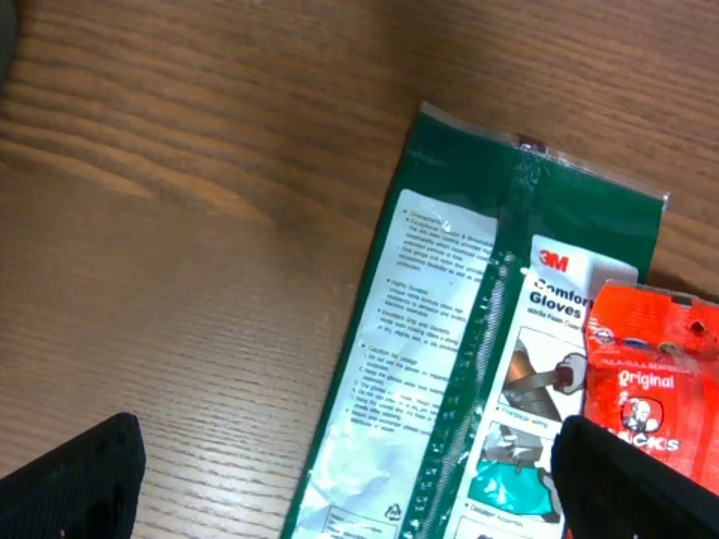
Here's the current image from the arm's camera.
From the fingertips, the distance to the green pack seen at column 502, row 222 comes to 7.1 in.
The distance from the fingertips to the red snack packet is 8.4 in.
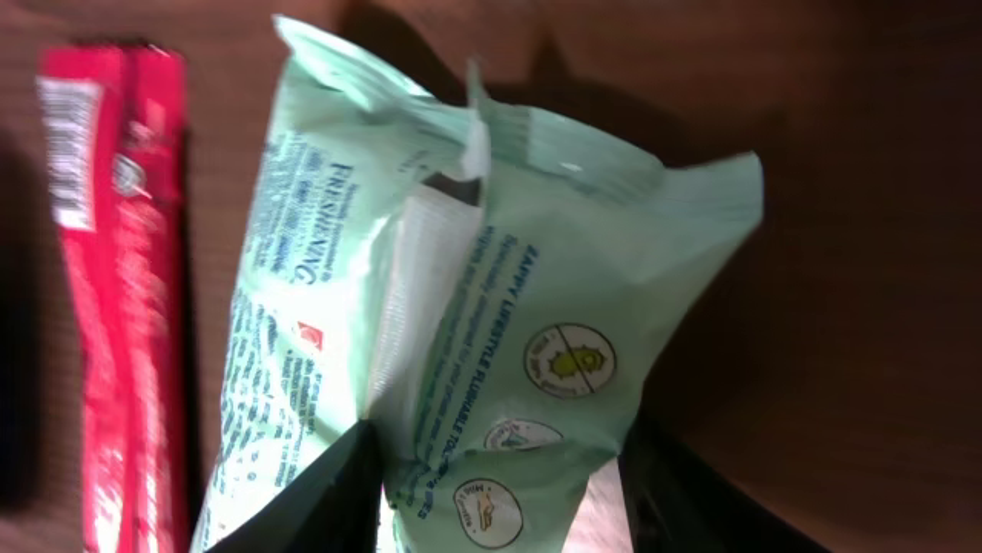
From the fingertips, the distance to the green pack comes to 1.7 in.
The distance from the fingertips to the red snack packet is 4.5 in.
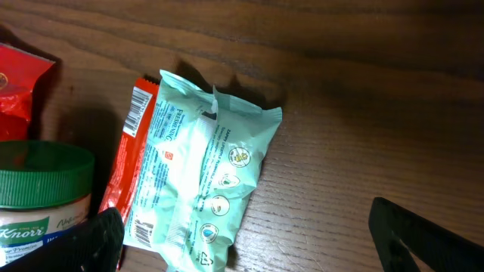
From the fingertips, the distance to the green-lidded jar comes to 5.4 in.
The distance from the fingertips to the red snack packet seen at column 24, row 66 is 8.2 in.
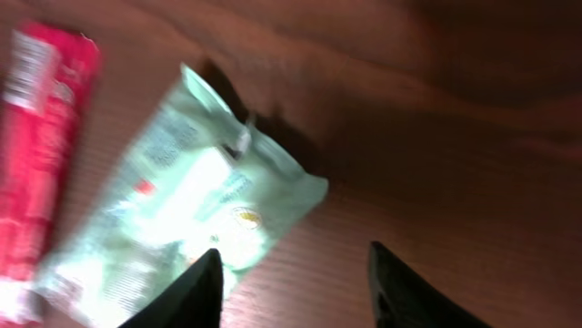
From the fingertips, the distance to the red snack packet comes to 5.8 in.
